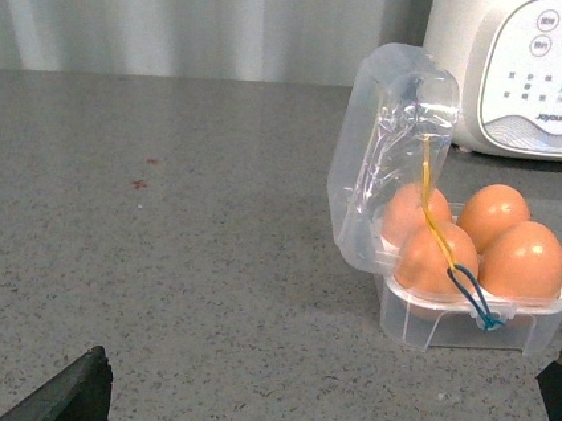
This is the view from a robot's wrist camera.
Between point (316, 216) and point (459, 359), the object deeper in the scene is point (316, 216).
Of point (157, 66) and point (127, 372), the one with the larger depth is point (157, 66).
The photo places point (426, 186) at a depth of 24 centimeters.
When point (513, 123) and point (237, 318) are compared by distance to the camera, the closer is point (237, 318).
The distance from the camera to the box @ (440, 321) comes out to 26 centimeters.
